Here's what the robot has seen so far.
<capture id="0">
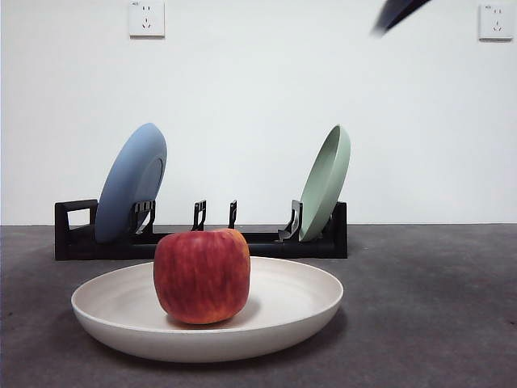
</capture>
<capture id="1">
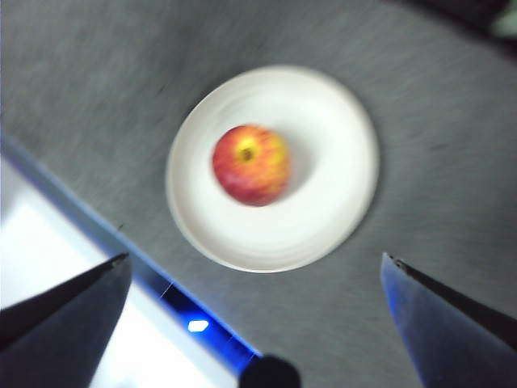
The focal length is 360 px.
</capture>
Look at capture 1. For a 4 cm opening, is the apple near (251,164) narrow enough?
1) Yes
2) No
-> 2
